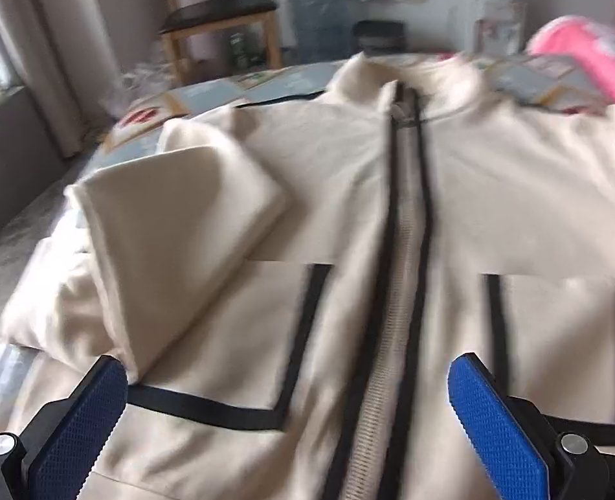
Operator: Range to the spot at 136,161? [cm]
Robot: 30 centimeters
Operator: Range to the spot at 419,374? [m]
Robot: 0.20 meters
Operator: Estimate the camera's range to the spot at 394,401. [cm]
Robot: 20 centimeters
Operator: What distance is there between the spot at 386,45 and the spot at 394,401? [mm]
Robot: 1809 millimeters
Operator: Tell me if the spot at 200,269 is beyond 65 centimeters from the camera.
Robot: No
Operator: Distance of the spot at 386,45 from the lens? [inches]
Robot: 65 inches
